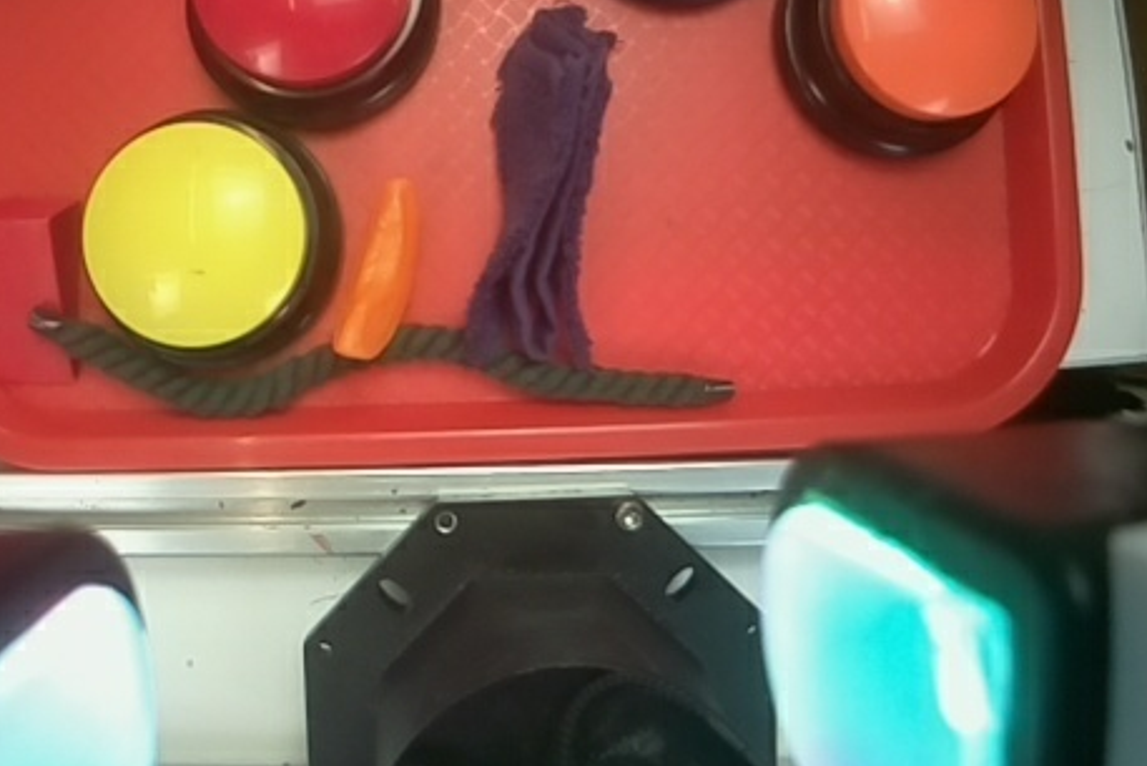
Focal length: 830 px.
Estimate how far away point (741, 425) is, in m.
0.27
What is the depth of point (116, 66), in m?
0.29
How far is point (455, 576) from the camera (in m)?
0.26
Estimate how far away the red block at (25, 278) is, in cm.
28.9
